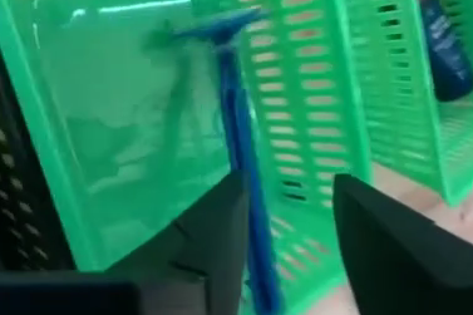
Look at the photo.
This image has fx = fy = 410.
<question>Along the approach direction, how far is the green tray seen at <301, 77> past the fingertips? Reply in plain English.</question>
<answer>Depth-wise, along the approach, the green tray seen at <301, 77> lies in front of the fingers by 7.1 centimeters.</answer>
